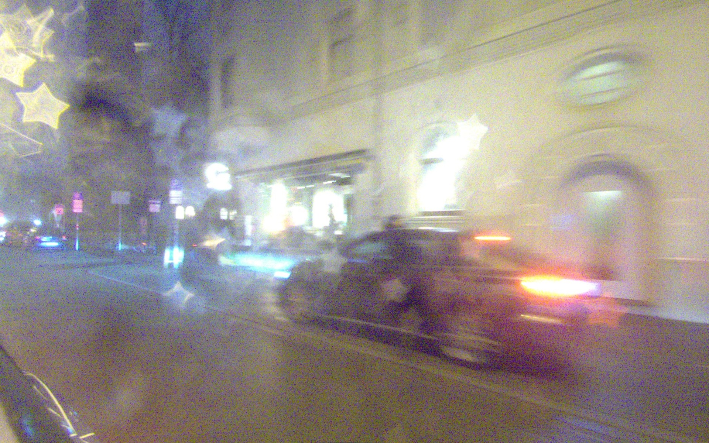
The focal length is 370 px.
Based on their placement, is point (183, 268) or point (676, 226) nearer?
point (676, 226)

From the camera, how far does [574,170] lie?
260 inches

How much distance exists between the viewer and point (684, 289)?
18.1ft

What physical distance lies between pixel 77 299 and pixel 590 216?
10.1 meters

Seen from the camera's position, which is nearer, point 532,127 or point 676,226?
point 676,226

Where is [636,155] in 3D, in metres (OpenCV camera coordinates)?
(4.67, -1.03, 5.99)

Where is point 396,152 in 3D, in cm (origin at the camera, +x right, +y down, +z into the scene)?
(115, -162, 906)

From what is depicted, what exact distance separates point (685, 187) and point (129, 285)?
11404 mm

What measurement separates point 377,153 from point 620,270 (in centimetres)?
553

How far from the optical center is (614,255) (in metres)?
6.43

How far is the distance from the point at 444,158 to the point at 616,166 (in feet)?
10.8

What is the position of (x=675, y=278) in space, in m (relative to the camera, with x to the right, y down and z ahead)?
(4.96, 0.87, 5.59)

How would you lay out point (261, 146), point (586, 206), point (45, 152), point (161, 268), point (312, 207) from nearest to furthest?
1. point (586, 206)
2. point (261, 146)
3. point (161, 268)
4. point (312, 207)
5. point (45, 152)

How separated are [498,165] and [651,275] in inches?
122

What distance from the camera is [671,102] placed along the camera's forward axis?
18.8 ft

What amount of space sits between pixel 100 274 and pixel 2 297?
11.9ft

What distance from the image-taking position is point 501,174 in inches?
293

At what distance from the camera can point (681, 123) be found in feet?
18.5

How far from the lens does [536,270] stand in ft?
11.6

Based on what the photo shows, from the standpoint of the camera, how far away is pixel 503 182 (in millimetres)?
7356

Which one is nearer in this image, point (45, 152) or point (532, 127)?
point (532, 127)

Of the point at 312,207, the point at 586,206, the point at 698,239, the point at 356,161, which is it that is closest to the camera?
the point at 698,239

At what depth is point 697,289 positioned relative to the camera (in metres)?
5.44
